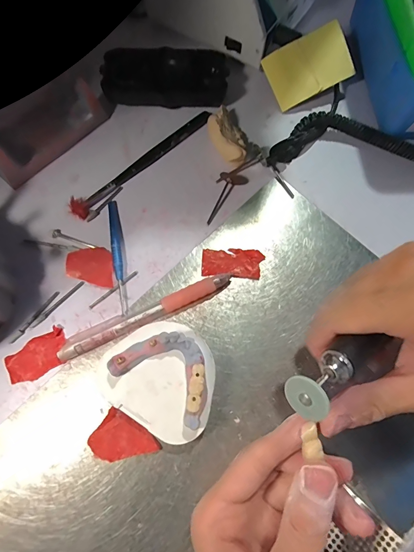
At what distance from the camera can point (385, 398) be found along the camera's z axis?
166 mm

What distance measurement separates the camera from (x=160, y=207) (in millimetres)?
283

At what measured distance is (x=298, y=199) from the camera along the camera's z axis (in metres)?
0.283

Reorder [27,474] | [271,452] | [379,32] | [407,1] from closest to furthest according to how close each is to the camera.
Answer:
[271,452], [27,474], [407,1], [379,32]

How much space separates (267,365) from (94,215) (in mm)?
182

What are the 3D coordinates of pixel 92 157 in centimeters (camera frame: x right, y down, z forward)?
(-10.2, -10.5, 29.5)

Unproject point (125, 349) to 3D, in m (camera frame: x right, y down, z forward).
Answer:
(-0.055, 0.049, 0.223)

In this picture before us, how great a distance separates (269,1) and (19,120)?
0.241 metres

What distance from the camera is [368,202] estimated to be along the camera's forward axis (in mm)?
289

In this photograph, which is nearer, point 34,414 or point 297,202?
point 34,414

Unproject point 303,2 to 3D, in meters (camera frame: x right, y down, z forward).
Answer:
(0.096, -0.272, 0.330)

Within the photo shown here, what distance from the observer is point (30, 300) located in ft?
0.825

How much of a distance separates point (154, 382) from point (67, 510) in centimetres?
9.4

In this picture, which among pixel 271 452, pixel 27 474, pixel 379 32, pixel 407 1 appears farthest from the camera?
pixel 379 32

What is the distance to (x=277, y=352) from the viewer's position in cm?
24.4

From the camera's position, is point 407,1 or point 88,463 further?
point 407,1

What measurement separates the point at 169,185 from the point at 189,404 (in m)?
0.180

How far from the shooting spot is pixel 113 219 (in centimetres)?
27.1

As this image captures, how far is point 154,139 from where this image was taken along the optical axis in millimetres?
300

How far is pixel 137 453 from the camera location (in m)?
0.219

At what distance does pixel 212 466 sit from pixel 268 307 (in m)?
0.116

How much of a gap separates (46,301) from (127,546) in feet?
0.563

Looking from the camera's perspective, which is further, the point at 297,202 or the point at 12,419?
the point at 297,202
